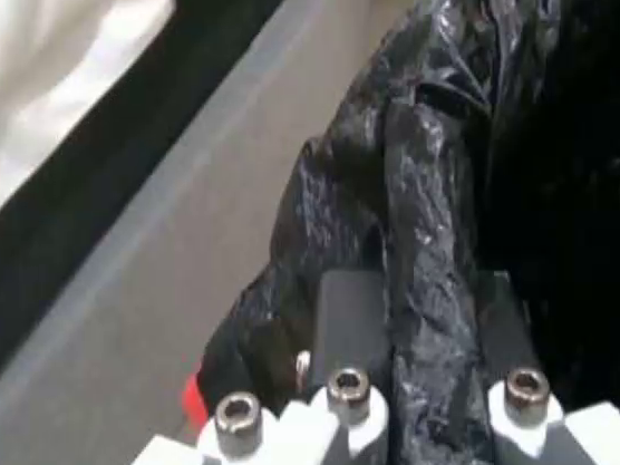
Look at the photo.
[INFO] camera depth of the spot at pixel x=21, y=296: 363 mm
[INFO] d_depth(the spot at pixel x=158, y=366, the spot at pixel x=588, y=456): 401 mm
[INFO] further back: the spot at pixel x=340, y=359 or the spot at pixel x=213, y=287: the spot at pixel x=213, y=287
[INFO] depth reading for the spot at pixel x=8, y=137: 327 mm
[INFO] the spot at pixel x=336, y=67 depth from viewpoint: 712 mm
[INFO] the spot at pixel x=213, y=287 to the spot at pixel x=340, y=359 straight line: 432 mm
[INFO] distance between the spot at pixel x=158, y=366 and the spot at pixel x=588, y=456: 439 mm
